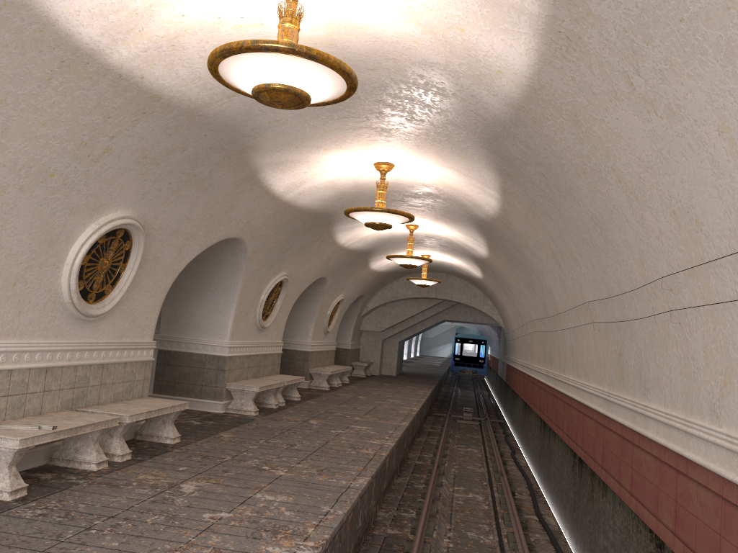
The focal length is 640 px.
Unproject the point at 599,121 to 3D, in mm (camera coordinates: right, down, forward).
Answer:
(1522, -1024, 4212)

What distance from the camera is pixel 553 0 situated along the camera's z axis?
11.5 ft

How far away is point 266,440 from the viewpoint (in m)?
8.82

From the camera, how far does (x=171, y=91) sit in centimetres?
572

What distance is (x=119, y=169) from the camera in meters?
6.23

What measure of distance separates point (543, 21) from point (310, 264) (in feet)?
34.4

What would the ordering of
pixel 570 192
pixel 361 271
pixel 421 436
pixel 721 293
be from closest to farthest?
pixel 721 293 < pixel 570 192 < pixel 421 436 < pixel 361 271

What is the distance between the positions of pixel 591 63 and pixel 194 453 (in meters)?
6.07

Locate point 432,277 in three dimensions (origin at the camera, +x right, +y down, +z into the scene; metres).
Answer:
(2.30, 0.04, 23.26)

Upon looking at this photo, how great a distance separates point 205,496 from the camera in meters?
5.76

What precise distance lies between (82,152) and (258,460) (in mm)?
3932

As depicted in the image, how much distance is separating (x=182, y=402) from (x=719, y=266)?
6479 millimetres

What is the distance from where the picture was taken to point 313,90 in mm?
4216

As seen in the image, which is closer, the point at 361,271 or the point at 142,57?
the point at 142,57

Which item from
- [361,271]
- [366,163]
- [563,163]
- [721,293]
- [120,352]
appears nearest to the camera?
[721,293]

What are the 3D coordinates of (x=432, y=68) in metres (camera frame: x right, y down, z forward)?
(0.54, -1.77, 5.46)

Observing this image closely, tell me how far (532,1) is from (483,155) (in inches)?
138

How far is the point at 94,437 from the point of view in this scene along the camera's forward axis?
6375mm

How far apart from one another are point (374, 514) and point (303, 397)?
5831 mm

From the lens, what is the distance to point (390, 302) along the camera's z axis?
78.6 feet

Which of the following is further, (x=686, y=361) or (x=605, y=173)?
(x=605, y=173)

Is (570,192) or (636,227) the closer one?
(636,227)

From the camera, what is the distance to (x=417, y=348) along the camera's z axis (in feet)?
189
